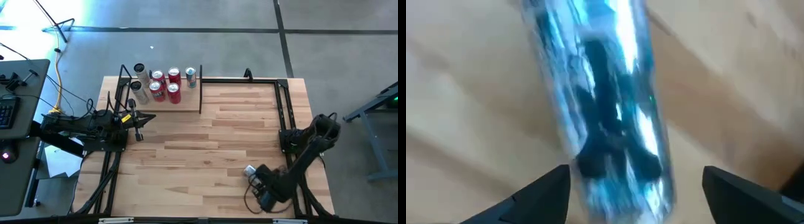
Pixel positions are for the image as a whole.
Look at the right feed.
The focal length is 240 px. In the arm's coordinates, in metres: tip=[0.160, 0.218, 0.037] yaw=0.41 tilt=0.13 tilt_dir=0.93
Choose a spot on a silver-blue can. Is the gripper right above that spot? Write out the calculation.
Silver-blue can: pixel (600, 111)
Where the gripper would land: (643, 175)
Error right in the image ≈ -0.019 m
Error up in the image ≈ 0.030 m
Image right, in the arm's axes = (cos(yaw), sin(yaw)) = (cos(0.41), sin(0.41)) = (0.917, 0.399)
Image up, in the arm's axes = (-sin(yaw), cos(yaw)) = (-0.399, 0.917)
Move = error right × image right + error up × image up = -0.019 × (0.917, 0.399) + 0.030 × (-0.399, 0.917) = (-0.029, 0.020) m
New position = tip + move = (0.160, 0.218) + (-0.029, 0.020) = (0.131, 0.238) m
Distance to move = √((-0.029)² + 0.020²) = 0.035 m
Lined up (within 0.02 m)? 0.035 ≥ 0.02, so no
